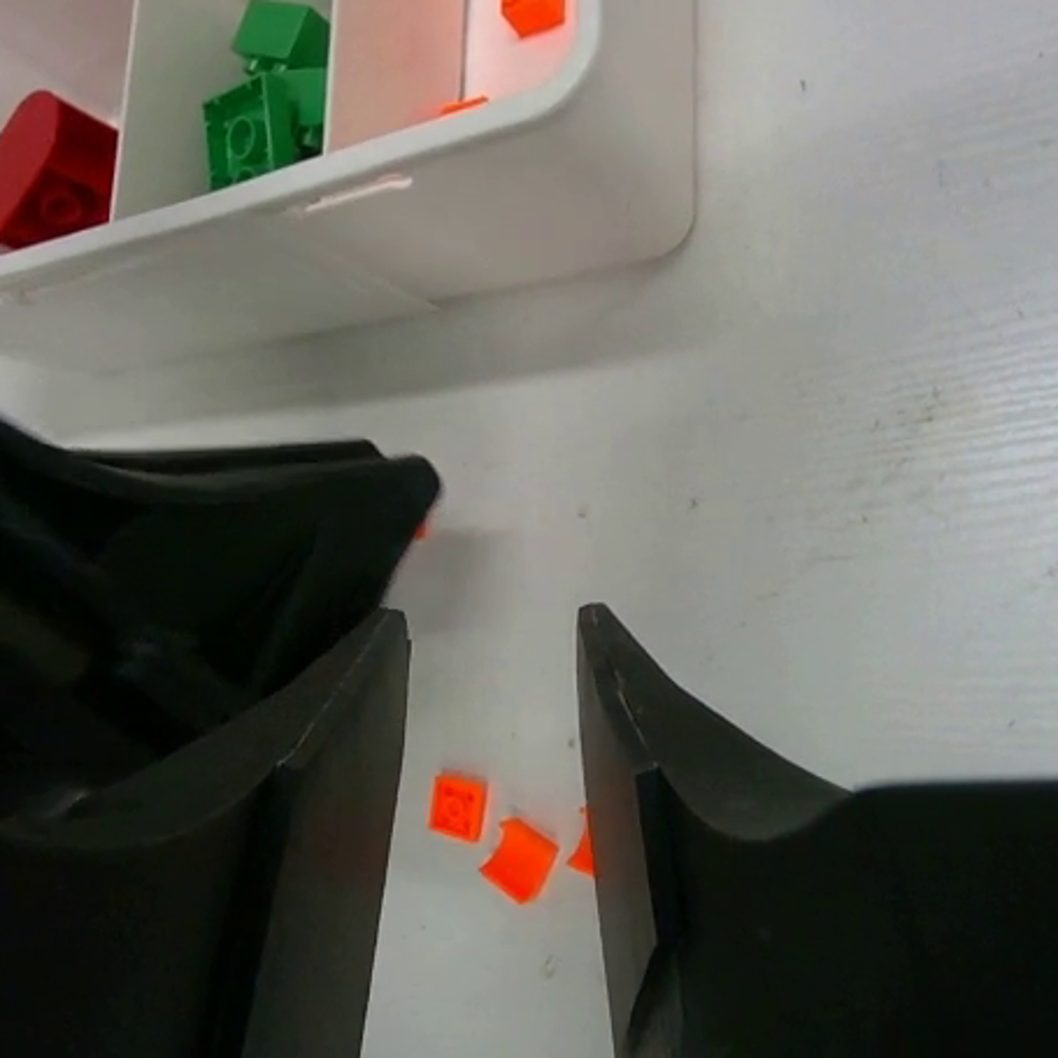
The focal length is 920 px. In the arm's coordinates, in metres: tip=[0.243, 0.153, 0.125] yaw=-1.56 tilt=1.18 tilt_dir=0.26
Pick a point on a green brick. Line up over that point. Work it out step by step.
Green brick: at (252, 117)
Going straight down, the gripper lands at: (712, 659)
Offset right in the image ≈ -0.120 m
Offset up in the image ≈ 0.172 m
Image right, in the arm's axes = (cos(yaw), sin(yaw)) = (cos(-1.56), sin(-1.56)) = (0.011, -1.000)
Image up, in the arm's axes = (-sin(yaw), cos(yaw)) = (1.000, 0.011)
Move = offset right × image right + offset up × image up = -0.120 × (0.011, -1.000) + 0.172 × (1.000, 0.011) = (0.171, 0.122) m
Target = tip + move = (0.243, 0.153) + (0.171, 0.122) = (0.414, 0.275) m
Distance to move = √(0.171² + 0.122²) = 0.210 m
Lined up before moving (within 0.02 m)? 0.210 ≥ 0.02, so no
